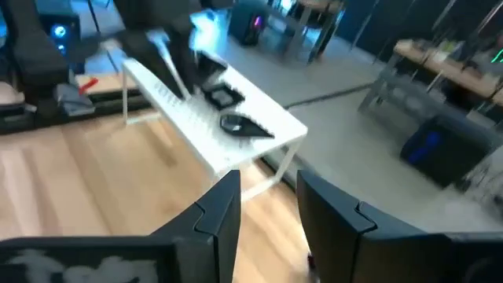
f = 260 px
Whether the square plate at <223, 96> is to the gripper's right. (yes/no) No.
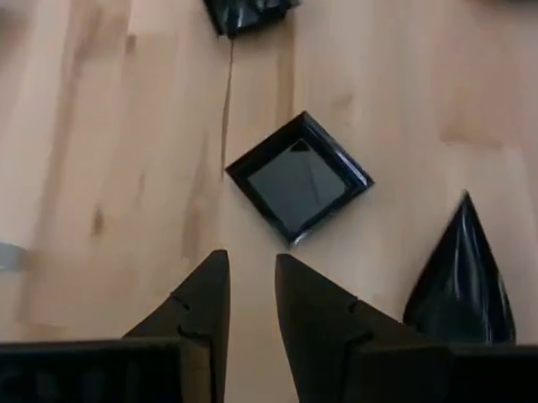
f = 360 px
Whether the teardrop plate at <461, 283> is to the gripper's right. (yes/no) Yes.
